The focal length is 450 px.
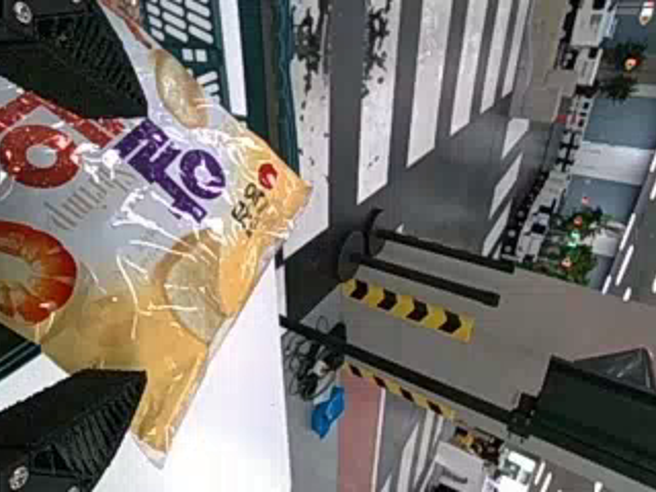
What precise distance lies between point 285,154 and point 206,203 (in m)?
0.13

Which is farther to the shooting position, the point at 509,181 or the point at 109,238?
the point at 509,181

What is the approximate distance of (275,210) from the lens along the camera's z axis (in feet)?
0.88

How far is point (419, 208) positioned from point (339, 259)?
1367 mm

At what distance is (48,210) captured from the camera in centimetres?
17.1

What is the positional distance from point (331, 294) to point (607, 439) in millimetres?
1536

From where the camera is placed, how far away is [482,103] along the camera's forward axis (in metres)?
4.52

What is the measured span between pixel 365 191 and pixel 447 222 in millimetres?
2260

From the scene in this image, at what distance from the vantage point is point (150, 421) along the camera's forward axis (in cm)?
18.3

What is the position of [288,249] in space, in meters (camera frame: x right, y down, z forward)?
(-0.192, 0.014, 2.107)

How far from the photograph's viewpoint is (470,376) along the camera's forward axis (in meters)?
2.51

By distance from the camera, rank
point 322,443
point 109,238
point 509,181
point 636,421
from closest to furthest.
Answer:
point 109,238 < point 636,421 < point 322,443 < point 509,181

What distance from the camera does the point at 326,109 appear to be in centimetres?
206.6

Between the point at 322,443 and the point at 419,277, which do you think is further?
the point at 322,443

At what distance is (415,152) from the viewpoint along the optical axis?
325.6 centimetres

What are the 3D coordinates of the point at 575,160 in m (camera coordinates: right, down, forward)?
(6.957, -2.410, 12.723)

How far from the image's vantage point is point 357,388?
11.795 ft

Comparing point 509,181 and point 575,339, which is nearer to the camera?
point 575,339

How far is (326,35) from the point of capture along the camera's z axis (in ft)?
6.24

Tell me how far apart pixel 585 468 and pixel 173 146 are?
2.80 meters

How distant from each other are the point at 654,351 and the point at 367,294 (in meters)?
1.50

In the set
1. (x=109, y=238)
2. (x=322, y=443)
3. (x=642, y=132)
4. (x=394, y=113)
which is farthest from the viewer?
(x=642, y=132)

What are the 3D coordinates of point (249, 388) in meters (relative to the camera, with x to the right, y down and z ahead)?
(-0.124, 0.222, 0.689)
